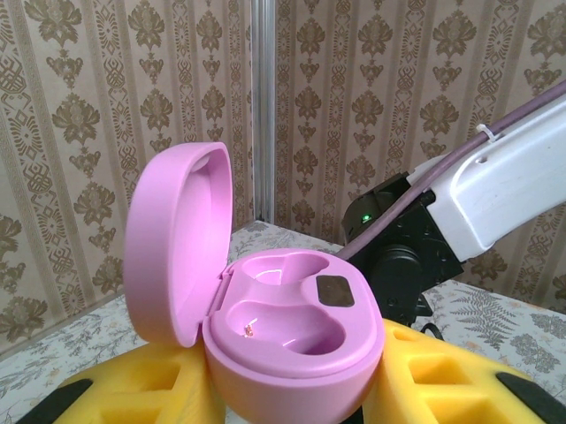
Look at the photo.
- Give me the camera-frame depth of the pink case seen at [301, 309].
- 79mm
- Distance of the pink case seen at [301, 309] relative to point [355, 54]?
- 706mm
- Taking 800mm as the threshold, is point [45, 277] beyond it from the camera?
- No
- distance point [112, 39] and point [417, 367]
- 616mm
